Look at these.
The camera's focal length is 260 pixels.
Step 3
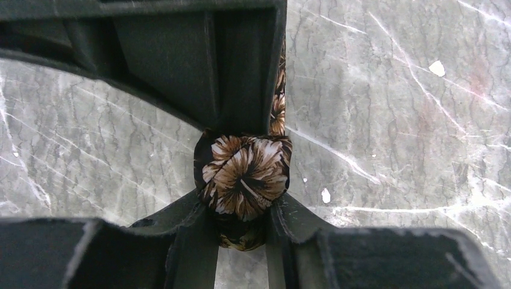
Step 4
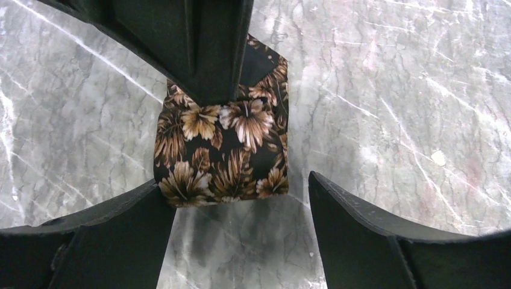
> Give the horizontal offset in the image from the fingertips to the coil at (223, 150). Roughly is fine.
About 7 mm to the left, I think.
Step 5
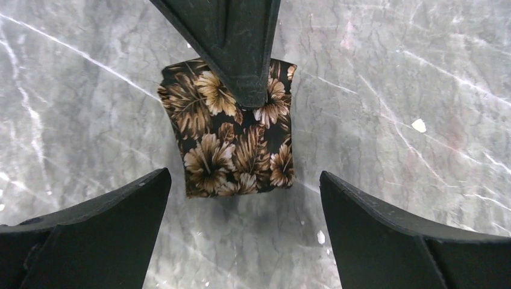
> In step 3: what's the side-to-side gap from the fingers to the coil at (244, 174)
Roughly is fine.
2 mm to the right, approximately.
